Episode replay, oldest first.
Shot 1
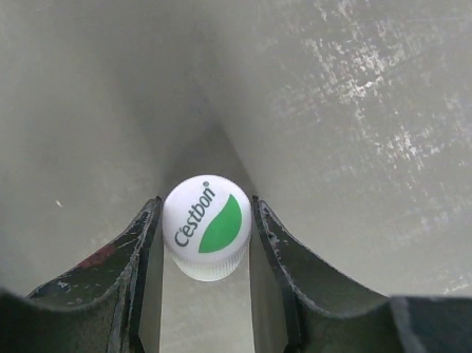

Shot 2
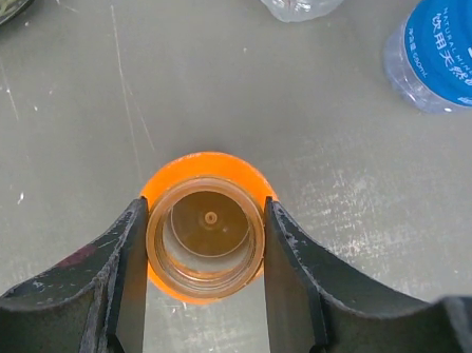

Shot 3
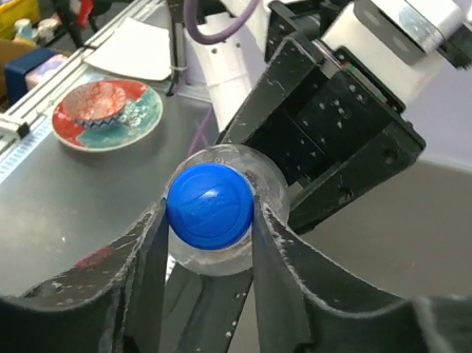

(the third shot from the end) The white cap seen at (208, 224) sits 2.3 cm from the gripper's fingertips.
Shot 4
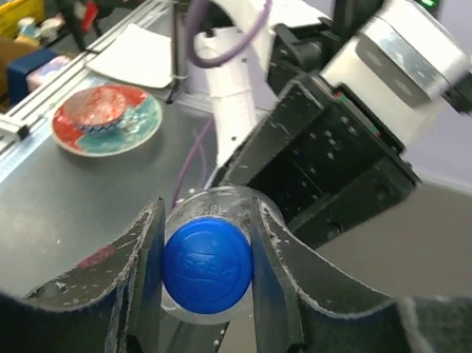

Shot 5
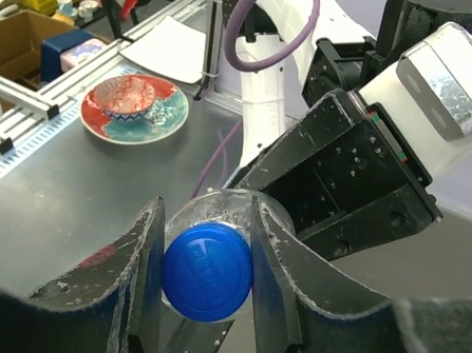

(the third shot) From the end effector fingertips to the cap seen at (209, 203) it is 1.4 cm.
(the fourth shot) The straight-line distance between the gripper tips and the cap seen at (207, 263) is 2.8 cm.
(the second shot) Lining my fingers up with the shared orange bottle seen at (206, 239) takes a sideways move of 0.2 cm left.
